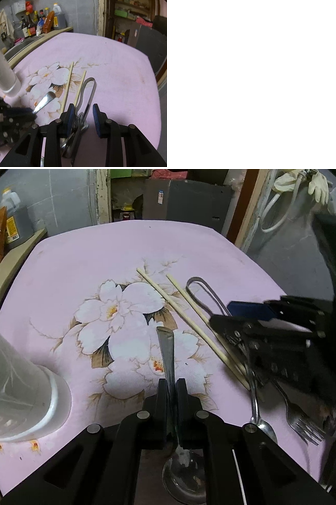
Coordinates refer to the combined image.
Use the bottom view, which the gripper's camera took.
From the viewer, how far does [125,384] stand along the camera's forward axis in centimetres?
11.8

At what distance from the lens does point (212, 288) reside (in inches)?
7.66

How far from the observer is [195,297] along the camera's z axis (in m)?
0.182

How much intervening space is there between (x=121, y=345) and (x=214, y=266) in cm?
18.5

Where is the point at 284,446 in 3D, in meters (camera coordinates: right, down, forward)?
(0.117, 0.107, 0.097)

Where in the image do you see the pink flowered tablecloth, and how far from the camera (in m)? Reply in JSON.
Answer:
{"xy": [76, 272], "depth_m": 0.186}

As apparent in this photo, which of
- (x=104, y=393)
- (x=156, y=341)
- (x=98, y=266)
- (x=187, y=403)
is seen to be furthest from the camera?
(x=98, y=266)

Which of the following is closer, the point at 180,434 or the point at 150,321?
the point at 180,434

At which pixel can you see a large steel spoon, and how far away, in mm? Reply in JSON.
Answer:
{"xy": [168, 350], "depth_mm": 135}

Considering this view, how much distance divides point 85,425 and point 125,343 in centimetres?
7.9

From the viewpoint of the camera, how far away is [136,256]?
21.3cm

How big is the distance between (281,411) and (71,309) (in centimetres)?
25.2

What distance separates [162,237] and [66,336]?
24.0cm

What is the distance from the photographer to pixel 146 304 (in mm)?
164

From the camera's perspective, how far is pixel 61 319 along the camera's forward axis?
0.477 feet

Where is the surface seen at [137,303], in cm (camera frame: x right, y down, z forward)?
(-3.2, -3.6, 16.4)

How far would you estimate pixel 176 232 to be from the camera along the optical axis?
28.1cm

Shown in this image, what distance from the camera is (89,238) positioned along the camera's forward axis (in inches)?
9.49

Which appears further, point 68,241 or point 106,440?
point 68,241
